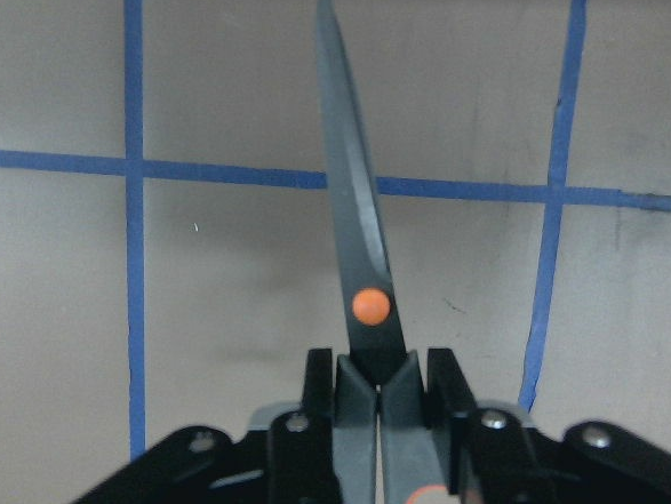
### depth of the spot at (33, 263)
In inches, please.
12.7 inches

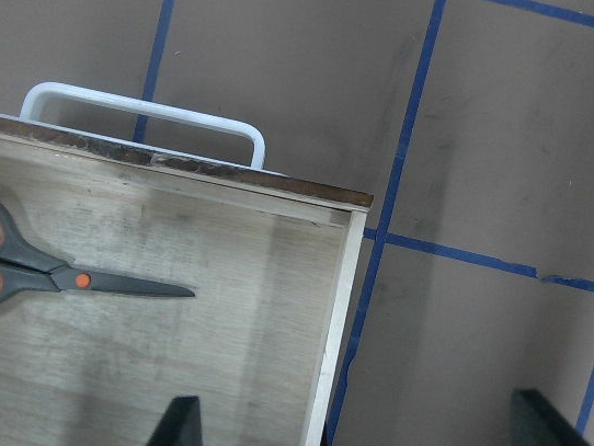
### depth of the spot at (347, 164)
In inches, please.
18.9 inches

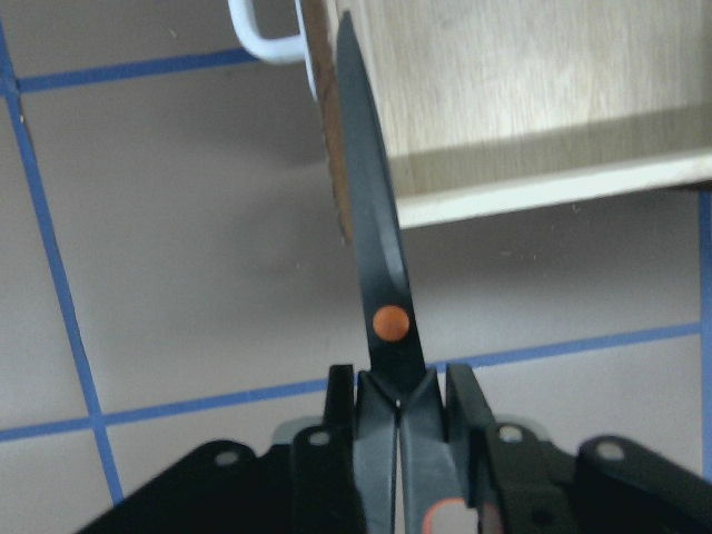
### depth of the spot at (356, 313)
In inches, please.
15.1 inches

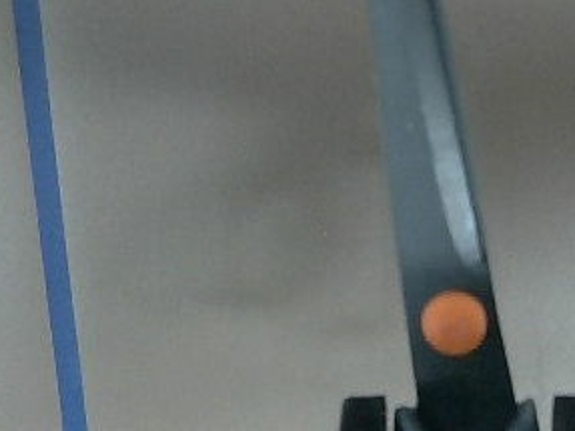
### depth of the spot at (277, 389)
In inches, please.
14.7 inches

